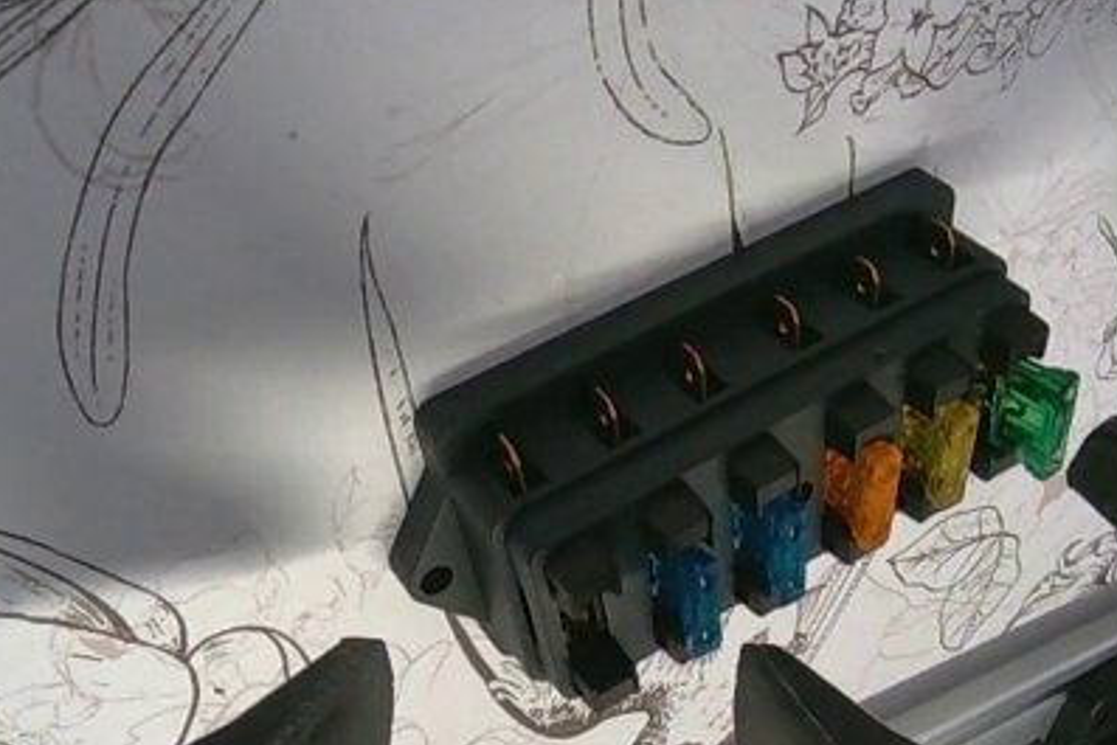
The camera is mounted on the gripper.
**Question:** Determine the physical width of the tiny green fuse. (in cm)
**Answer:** 1.2 cm.

